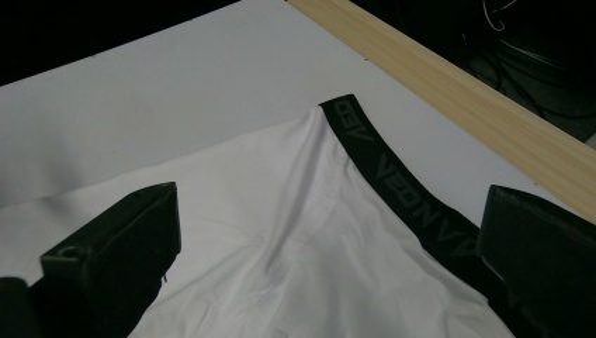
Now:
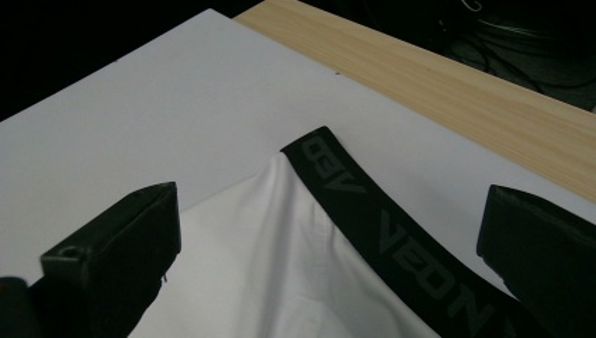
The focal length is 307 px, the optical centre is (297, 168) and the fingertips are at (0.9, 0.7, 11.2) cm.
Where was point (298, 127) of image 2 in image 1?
[329, 92]
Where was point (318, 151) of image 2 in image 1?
[345, 109]
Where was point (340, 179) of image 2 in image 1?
[357, 130]
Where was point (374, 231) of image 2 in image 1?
[375, 165]
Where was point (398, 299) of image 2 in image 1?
[383, 204]
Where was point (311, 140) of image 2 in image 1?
[341, 101]
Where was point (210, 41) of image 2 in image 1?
[268, 17]
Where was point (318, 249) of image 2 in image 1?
[336, 168]
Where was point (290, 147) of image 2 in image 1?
[326, 103]
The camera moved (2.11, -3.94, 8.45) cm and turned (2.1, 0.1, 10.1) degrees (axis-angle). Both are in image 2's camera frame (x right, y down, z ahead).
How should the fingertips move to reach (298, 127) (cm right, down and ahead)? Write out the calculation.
Same point in image 1: (329, 92)
Lens distortion: small
Without the rotation = (329, 92) rotated by (-2.1, -0.1, -10.1) degrees = (315, 99)
Disparity in y = 99 - 127 = -28 px
Pixels from centre = 99 - 168 = -69 px
Depth = (focal length * move down - pixels from centre * move ahead) / disparity = (307 * (-3.94) - (-69) * 8.45) / (-28) = (-1209.58 - (-583.05)) / (-28) = -626.53 / (-28) = 22.4 cm
Right of the camera = (x - centre x) * depth / focal length = (298 - 297) * 22.4 / 307 = 0.1 cm
Down from the camera = (y - centre y) * depth / focal length = (127 - 168) * 22.4 / 307 = -3.0 cm
From the fingertips = (right, down, depth) - fingertips = (0.1, -3.0, 22.4) - (0.9, 0.7, 11.2) = (-0.8, -3.7, 11.2) cm
Between the fingers? no
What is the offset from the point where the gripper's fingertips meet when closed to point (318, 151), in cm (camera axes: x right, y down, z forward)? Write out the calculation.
Same point in image 1: (345, 109)
Lens distortion: small
Without the rotation = (345, 109) rotated by (-2.1, -0.1, -10.1) degrees = (334, 113)
Disparity in y = 113 - 151 = -38 px
Pixels from centre = 113 - 168 = -55 px
Depth = (focal length * move down - pixels from centre * move ahead) / disparity = (307 * (-3.94) - (-55) * 8.45) / (-38) = (-1209.58 - (-464.75)) / (-38) = -744.83 / (-38) = 19.6 cm
Right of the camera = (x - centre x) * depth / focal length = (318 - 297) * 19.6 / 307 = 1.3 cm
Down from the camera = (y - centre y) * depth / focal length = (151 - 168) * 19.6 / 307 = -1.1 cm
From the fingertips = (right, down, depth) - fingertips = (1.3, -1.1, 19.6) - (0.9, 0.7, 11.2) = (0.4, -1.8, 8.4) cm
Between the fingers? no
